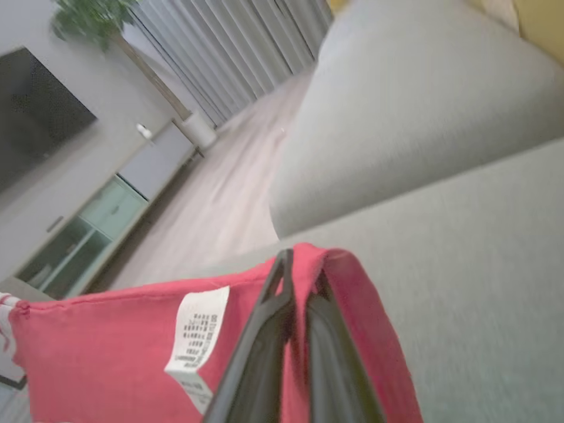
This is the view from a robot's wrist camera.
Along the optical axis, what's the offset from the spot at pixel [526, 212] to the spot at pixel [11, 277]? Answer: 54.7 inches.
Where along the depth axis is the spot at pixel [135, 95], counting from the camera? Answer: 126.4 inches.
Could you work out the distance between the spot at pixel [11, 277] and the spot at pixel [135, 95]? Answer: 89.0 inches.
I need to know which of the spot at pixel [484, 208] and the spot at pixel [467, 302] is farther from the camera. Answer: The spot at pixel [484, 208].
Which is closest to the camera between the spot at pixel [145, 174] and the spot at pixel [453, 269]? Answer: The spot at pixel [453, 269].
distance the spot at pixel [453, 269] and the spot at pixel [467, 302] Answer: 1.3 inches.
distance from the spot at pixel [145, 174] to the spot at pixel [526, 212]? Answer: 106.9 inches.
